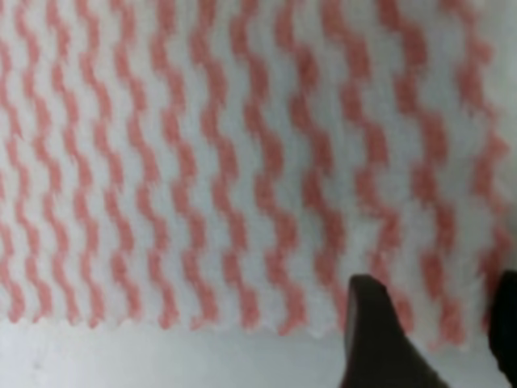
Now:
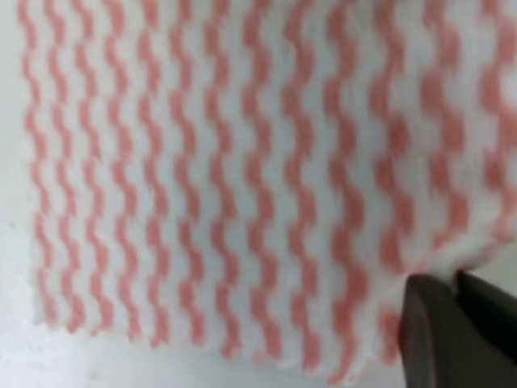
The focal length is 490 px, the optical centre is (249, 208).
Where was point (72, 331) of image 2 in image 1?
[14, 320]
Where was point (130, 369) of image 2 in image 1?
[75, 352]
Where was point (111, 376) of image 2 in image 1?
[58, 361]
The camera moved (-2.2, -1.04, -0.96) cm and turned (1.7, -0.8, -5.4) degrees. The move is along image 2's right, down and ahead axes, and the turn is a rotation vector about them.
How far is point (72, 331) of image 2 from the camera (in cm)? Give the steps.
Match in image 1: (14, 320)
Lens distortion: small
With the camera's turn undone = (14, 320) rotated by (-1.7, 0.8, 5.4) degrees = (11, 312)
Disparity in x = 11 - 72 = -61 px
Pixels from centre = 11 - 249 = -238 px
Depth = (focal length * move right - pixels from centre * move ahead) / disparity = (490 * (-2.2) - (-238) * (-0.96)) / (-61) = (-1078 - 228.48) / (-61) = -1306.48 / (-61) = 21.4 cm
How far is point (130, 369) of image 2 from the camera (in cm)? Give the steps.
Match in image 1: (75, 352)
Lens distortion: small
With the camera's turn undone = (75, 352) rotated by (-1.7, 0.8, 5.4) degrees = (68, 350)
Disparity in x = 68 - 130 = -62 px
Pixels from centre = 68 - 249 = -181 px
Depth = (focal length * move right - pixels from centre * move ahead) / disparity = (490 * (-2.2) - (-181) * (-0.96)) / (-62) = (-1078 - 173.76) / (-62) = -1251.76 / (-62) = 20.2 cm
